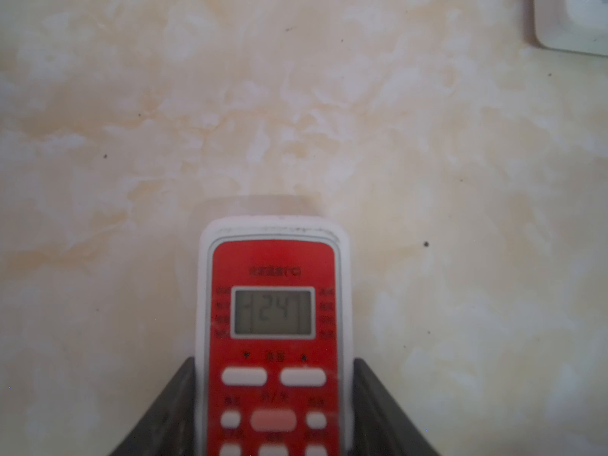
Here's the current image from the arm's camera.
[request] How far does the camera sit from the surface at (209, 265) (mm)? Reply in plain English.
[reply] The distance from the camera to the surface at (209, 265) is 84 mm.
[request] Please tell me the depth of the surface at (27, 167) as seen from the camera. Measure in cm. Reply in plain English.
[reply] The surface at (27, 167) sits 8.8 cm from the camera.
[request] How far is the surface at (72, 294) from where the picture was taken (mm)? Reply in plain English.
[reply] Relative to the camera, the surface at (72, 294) sits at a depth of 88 mm.
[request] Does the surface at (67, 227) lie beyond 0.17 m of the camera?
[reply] No
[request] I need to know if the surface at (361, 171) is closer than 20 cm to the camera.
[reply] Yes
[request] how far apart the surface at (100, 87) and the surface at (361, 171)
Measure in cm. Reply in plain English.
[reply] The surface at (361, 171) lies at a distance from the surface at (100, 87) of about 11.5 cm.
